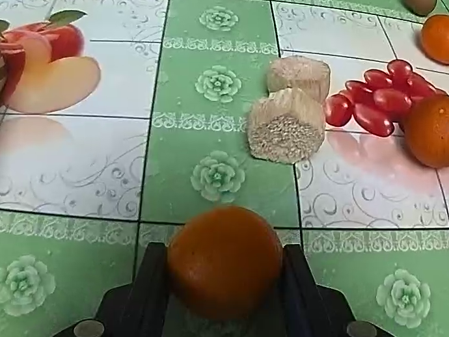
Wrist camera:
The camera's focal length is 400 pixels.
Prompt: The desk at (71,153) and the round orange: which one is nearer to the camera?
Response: round orange

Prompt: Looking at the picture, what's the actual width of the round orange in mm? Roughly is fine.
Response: 33

